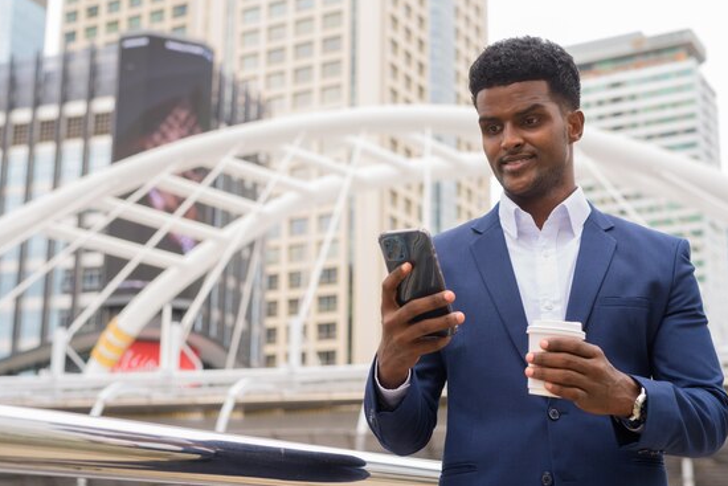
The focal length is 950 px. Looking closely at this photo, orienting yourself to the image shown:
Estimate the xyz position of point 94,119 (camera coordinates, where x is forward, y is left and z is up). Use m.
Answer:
(68.34, 19.29, 8.82)

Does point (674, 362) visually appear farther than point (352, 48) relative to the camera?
No

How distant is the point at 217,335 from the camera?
67.3 metres

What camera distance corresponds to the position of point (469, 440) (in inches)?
72.9

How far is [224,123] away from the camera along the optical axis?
7009 centimetres

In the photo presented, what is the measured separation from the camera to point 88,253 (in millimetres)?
67111

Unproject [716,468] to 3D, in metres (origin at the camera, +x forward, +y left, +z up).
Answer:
(13.38, -5.01, -3.20)

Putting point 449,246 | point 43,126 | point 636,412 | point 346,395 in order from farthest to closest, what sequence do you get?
point 43,126, point 346,395, point 449,246, point 636,412

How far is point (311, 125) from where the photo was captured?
20210mm

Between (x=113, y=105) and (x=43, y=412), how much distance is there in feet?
226

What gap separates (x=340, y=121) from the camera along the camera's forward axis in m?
20.2

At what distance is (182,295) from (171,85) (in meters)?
13.4

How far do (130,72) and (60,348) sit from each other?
43.3 m

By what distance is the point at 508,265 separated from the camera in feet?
6.46

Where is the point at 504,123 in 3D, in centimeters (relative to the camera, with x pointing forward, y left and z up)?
(199, -30, 25)

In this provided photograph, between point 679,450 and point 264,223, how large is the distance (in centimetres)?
2149

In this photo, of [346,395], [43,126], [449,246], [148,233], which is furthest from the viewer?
[43,126]

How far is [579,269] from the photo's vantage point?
1.91 metres

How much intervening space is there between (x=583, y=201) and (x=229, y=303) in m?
68.1

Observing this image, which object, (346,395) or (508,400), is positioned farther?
(346,395)

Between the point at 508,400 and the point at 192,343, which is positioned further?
the point at 192,343

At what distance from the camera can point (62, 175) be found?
69150 mm

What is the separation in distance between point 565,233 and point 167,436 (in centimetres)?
97
